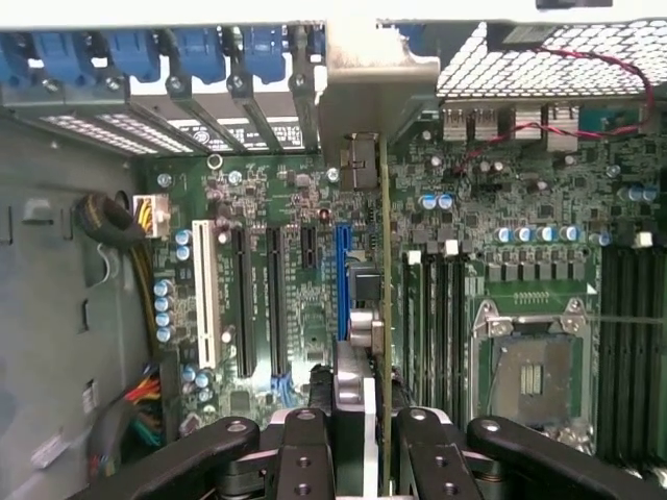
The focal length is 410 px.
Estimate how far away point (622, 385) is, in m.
0.257
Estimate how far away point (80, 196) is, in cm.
18.8
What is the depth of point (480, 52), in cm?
14.9
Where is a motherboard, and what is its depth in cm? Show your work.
Position in the image: (505, 234)
Opposite edges: (154, 268), (622, 291)
Apparent span = √((622 − 154)² + (291 − 268)²) = 469 px
Physical span ≈ 28.7 cm
Distance = focal length × physical span ÷ apparent span = 410 × 28.7 ÷ 469 = 25.1 cm
